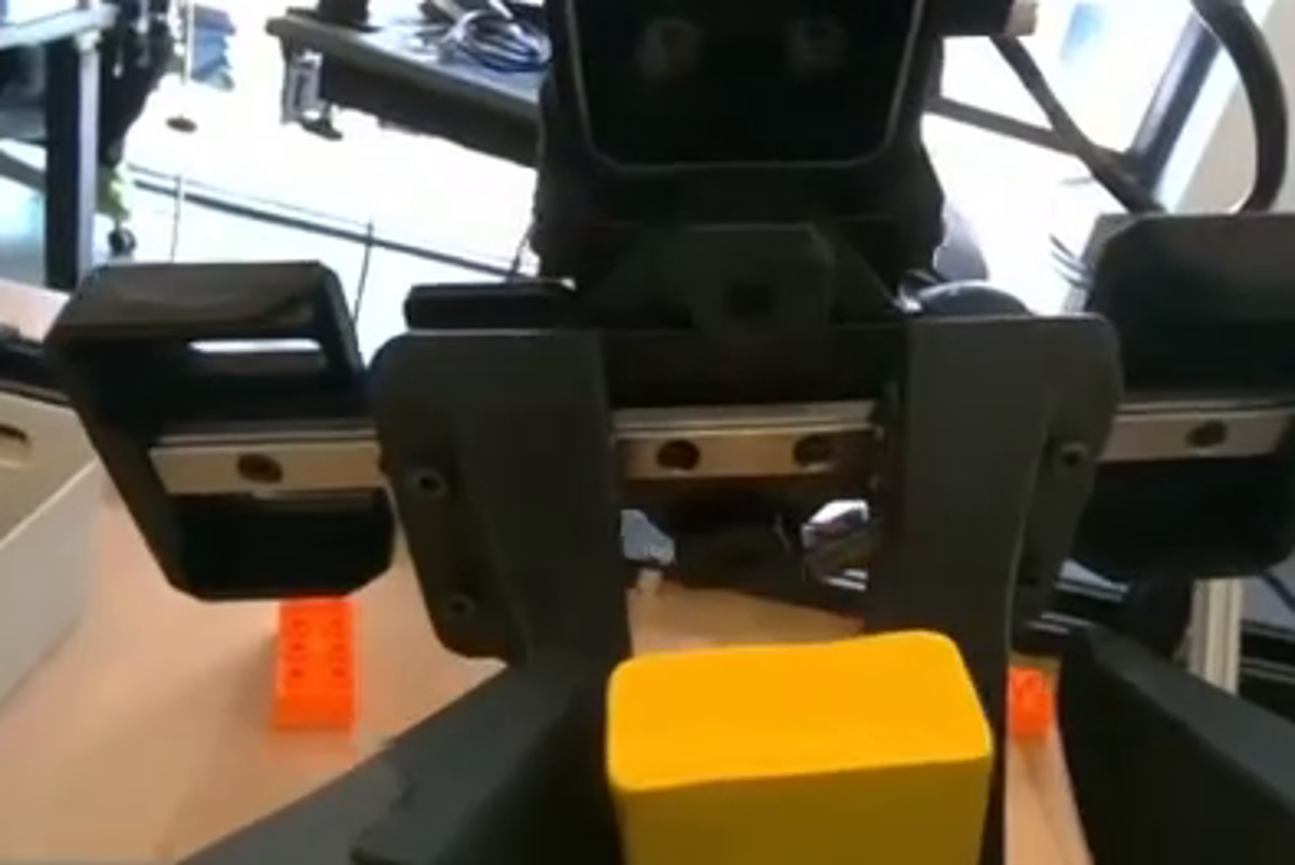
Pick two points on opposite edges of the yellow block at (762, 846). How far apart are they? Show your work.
Real size ≈ 2.8 cm
Edges: (622, 846), (981, 846)
Apparent size = 981 - 622 = 359 px
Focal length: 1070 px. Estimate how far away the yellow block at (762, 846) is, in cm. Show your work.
Distance = focal length · real size / apparent size = 1070 · 2.8 / 359 = 8.3 cm
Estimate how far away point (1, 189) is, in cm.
290.8
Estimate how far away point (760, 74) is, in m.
0.149
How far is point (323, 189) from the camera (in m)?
3.070
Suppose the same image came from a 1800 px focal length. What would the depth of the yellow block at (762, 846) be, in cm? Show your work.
Distance = focal length · real size / apparent size = 1800 · 2.8 / 359 = 14.0 cm
